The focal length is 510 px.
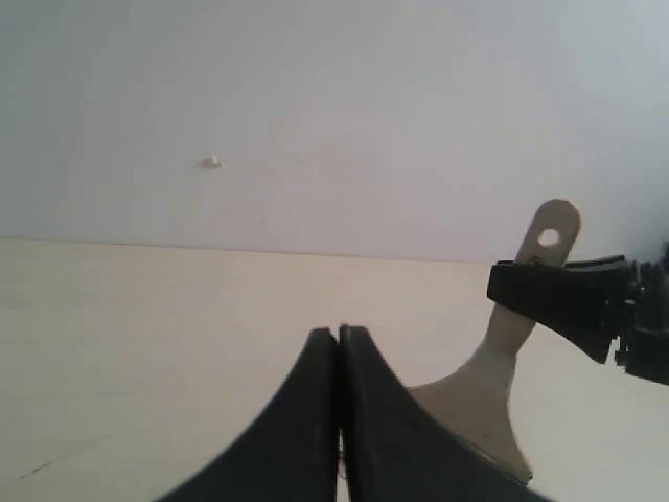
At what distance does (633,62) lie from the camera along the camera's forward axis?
31.35 inches

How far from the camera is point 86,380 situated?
1.447 feet

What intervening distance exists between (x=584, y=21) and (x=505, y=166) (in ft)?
0.750

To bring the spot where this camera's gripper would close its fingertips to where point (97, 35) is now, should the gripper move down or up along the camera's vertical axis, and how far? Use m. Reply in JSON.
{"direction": "up", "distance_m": 0.238}

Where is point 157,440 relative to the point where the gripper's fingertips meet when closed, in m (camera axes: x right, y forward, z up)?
(-0.136, 0.278, -0.131)

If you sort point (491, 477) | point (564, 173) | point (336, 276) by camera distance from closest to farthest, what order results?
1. point (491, 477)
2. point (336, 276)
3. point (564, 173)

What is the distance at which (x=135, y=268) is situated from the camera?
2.096ft

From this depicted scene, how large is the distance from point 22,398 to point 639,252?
41.49 inches

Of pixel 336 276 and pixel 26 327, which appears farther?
pixel 336 276

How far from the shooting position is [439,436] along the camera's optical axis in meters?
0.073

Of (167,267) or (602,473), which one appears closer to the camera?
(602,473)

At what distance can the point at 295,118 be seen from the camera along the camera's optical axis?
0.675 m

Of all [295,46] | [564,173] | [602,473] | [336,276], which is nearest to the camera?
[602,473]

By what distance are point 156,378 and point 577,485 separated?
381mm

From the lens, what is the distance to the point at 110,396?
42.9cm

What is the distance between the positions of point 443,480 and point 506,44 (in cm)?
74.7

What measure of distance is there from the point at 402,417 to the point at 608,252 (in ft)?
3.484

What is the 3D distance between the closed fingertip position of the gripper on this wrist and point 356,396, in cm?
3.4

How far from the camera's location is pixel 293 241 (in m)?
0.770

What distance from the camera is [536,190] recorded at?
34.33 inches

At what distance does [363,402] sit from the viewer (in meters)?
0.083

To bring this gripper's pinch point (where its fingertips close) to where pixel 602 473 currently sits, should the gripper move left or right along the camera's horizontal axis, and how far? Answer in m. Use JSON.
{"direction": "right", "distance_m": 0.245}

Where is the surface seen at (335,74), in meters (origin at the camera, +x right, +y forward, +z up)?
(0.004, 0.661, 0.196)

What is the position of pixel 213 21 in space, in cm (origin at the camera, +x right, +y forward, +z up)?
(-13.3, 58.4, 23.2)

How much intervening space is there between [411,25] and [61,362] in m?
0.545

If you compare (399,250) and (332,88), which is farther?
(399,250)

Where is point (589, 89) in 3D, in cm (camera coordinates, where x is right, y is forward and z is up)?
(39.4, 79.7, 21.2)
